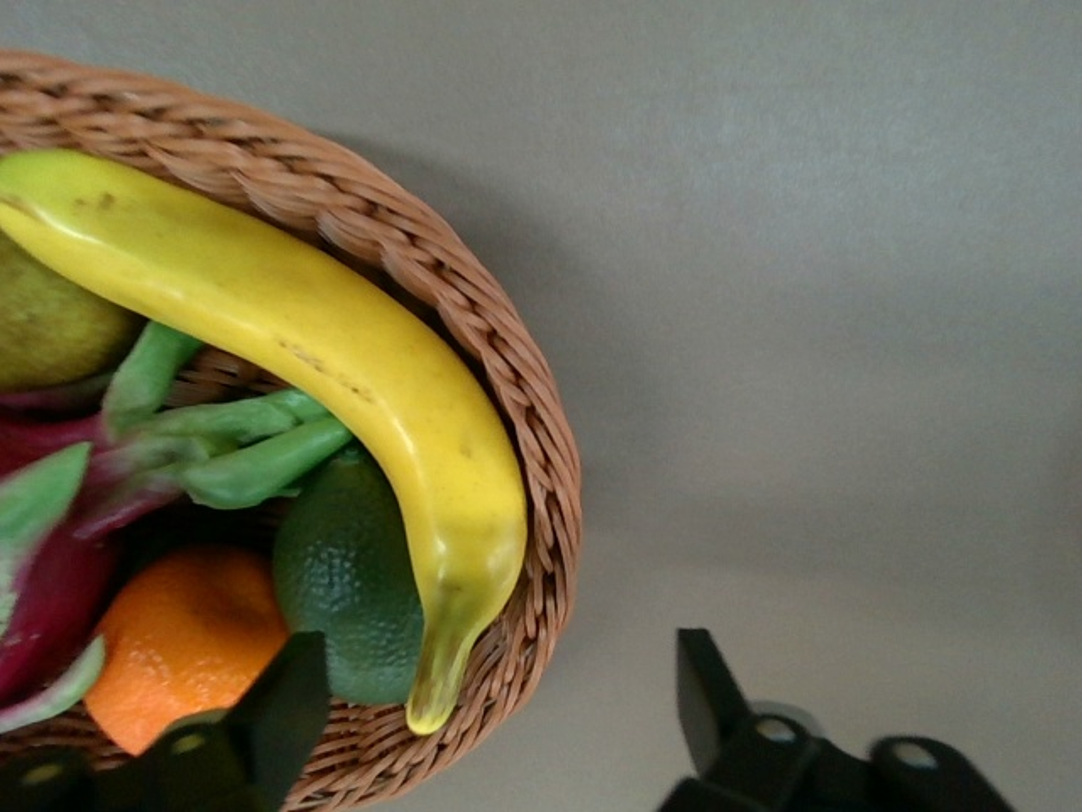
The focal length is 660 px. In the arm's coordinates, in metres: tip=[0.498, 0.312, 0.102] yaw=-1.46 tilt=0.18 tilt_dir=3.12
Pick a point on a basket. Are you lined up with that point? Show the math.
Basket: pixel (227, 151)
Going straight down, the gripper lands at: (508, 593)
Error right in the image ≈ -0.070 m
Error up in the image ≈ 0.121 m
Image right, in the arm's axes = (cos(yaw), sin(yaw)) = (cos(-1.46), sin(-1.46)) = (0.111, -0.994)
Image up, in the arm's axes = (-sin(yaw), cos(yaw)) = (0.994, 0.111)
Move = error right * image right + error up * image up = -0.070 * (0.111, -0.994) + 0.121 * (0.994, 0.111) = (0.113, 0.083) m
New position = tip + move = (0.498, 0.312) + (0.113, 0.083) = (0.611, 0.395) m
Distance to move = sqrt(0.113^2 + 0.083^2) = 0.140 m
Lined up (within 0.02 m)? 0.140 >= 0.02, so no
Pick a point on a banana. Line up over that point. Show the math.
Banana: pixel (196, 266)
Going straight down, the gripper lands at: (508, 593)
Error right in the image ≈ -0.083 m
Error up in the image ≈ 0.092 m
Image right, in the arm's axes = (cos(yaw), sin(yaw)) = (cos(-1.46), sin(-1.46)) = (0.111, -0.994)
Image up, in the arm's axes = (-sin(yaw), cos(yaw)) = (0.994, 0.111)
Move = error right * image right + error up * image up = -0.083 * (0.111, -0.994) + 0.092 * (0.994, 0.111) = (0.082, 0.093) m
New position = tip + move = (0.498, 0.312) + (0.082, 0.093) = (0.580, 0.405) m
Distance to move = sqrt(0.082^2 + 0.093^2) = 0.124 m
Lined up already (within 0.02 m)? 0.124 >= 0.02, so no
